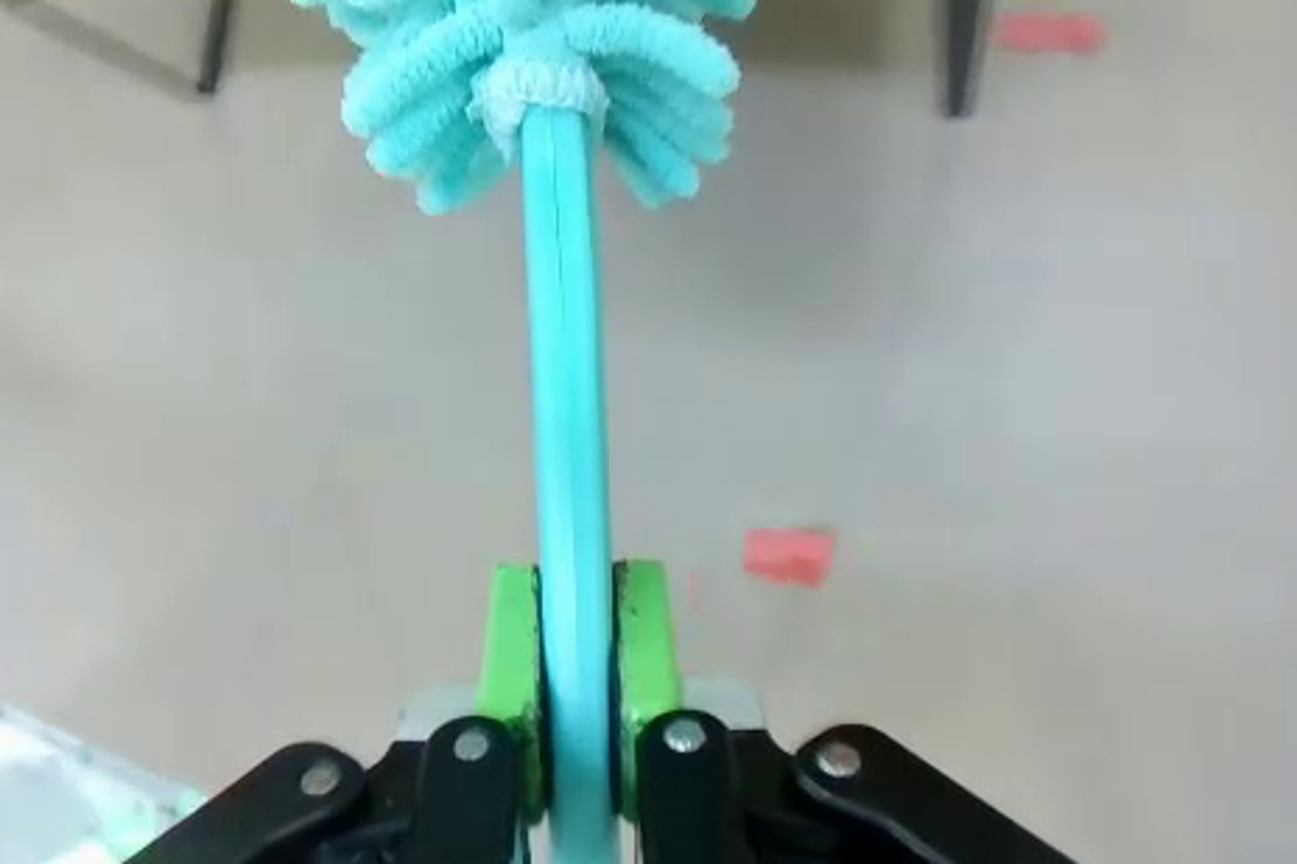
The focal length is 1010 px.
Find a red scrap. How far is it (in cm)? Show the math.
Location: (778, 555)
Edges: (744, 557), (831, 557)
Apparent span = 831 - 744 = 87 px
Physical span ≈ 3.8 cm
Distance = focal length × physical span / apparent span = 1010 × 3.8 / 87 = 44.1 cm
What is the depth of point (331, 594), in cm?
48.6
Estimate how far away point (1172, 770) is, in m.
0.34
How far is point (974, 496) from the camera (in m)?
0.39
